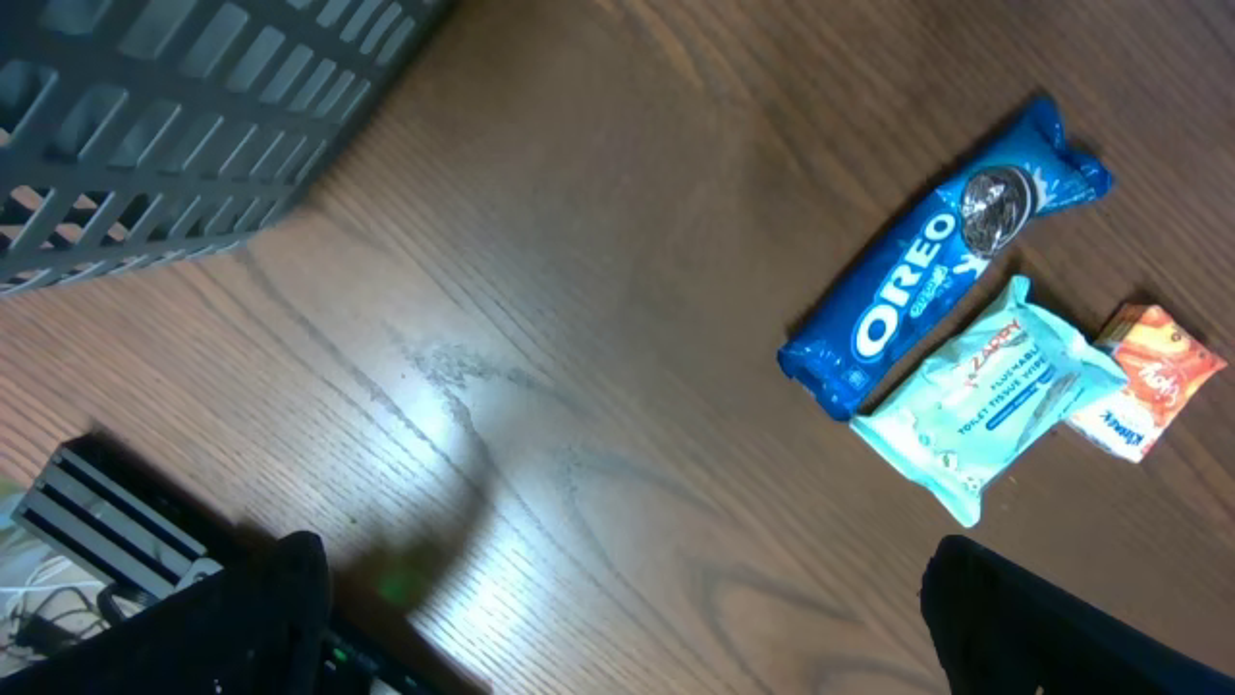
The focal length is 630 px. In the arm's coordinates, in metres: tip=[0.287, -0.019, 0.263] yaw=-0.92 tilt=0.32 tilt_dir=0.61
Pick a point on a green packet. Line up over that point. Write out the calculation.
Green packet: at (1017, 373)
Going straight down, the gripper lands at: (614, 342)
Offset right in the image ≈ 0.210 m
Offset up in the image ≈ -0.009 m
Image right, in the arm's axes = (cos(yaw), sin(yaw)) = (cos(-0.92), sin(-0.92)) = (0.606, -0.796)
Image up, in the arm's axes = (-sin(yaw), cos(yaw)) = (0.796, 0.606)
Move = offset right × image right + offset up × image up = 0.210 × (0.606, -0.796) + (-0.009) × (0.796, 0.606) = (0.120, -0.173) m
New position = tip + move = (0.287, -0.019) + (0.120, -0.173) = (0.407, -0.192) m
Distance to move = √(0.120² + (-0.173)²) = 0.211 m
Lined up already (within 0.02 m)? 0.211 ≥ 0.02, so no
